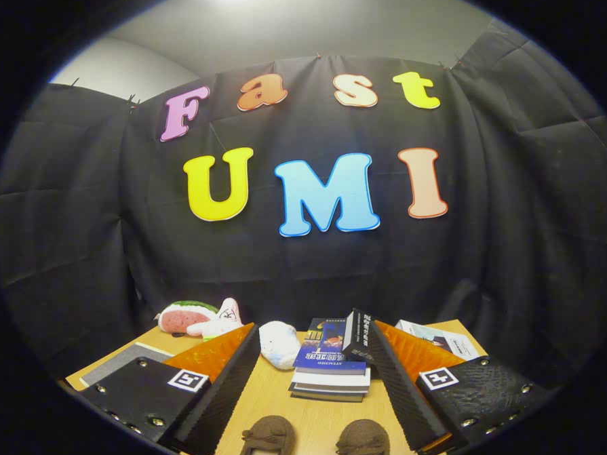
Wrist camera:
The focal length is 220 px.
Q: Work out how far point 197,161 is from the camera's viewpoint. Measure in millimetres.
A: about 880mm
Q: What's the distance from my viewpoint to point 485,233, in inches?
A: about 27.0in
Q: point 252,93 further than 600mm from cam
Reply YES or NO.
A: YES
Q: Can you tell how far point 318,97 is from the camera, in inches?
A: about 31.7in
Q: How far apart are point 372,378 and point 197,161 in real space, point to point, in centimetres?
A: about 110.2cm
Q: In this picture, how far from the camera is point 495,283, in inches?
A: about 24.3in
